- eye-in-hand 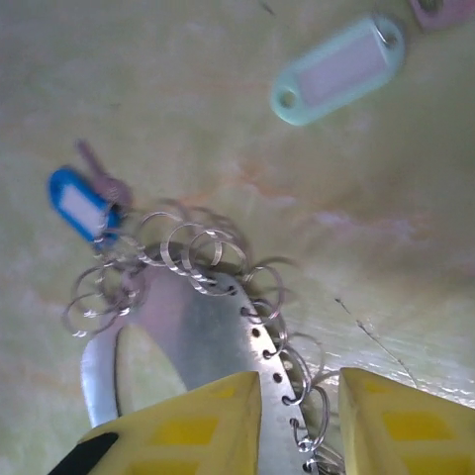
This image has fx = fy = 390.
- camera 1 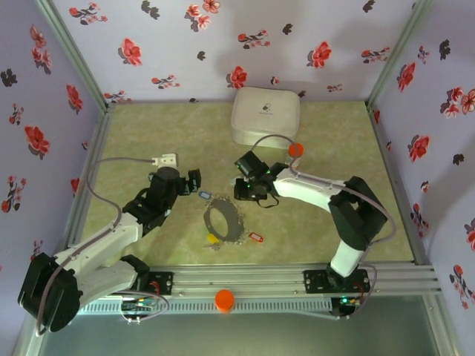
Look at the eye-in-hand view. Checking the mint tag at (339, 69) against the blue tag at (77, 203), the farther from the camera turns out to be the blue tag.
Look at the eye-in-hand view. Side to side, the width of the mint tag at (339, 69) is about 0.023 m.
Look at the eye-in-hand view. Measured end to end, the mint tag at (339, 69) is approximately 0.050 m.
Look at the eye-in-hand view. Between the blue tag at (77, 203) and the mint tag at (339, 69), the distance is 0.133 m.
